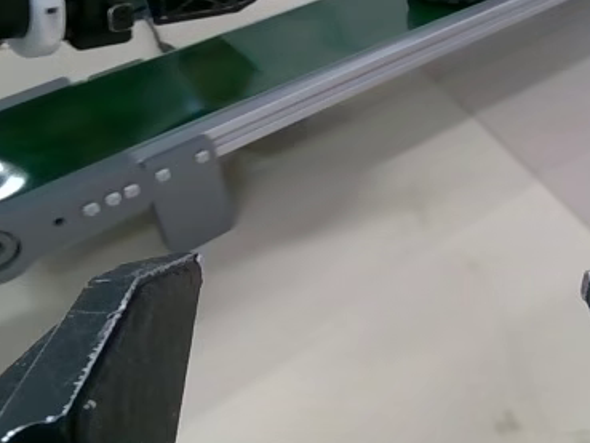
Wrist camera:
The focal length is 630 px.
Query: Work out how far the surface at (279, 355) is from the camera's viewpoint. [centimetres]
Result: Estimated at 29.8 centimetres.
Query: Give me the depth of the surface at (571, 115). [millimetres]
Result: I'd say 420 millimetres.
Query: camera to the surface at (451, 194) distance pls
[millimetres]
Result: 371 millimetres or so.
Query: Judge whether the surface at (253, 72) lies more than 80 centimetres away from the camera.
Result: no
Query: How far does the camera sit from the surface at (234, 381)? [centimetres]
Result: 29.1 centimetres.
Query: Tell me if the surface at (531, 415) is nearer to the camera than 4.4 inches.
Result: no
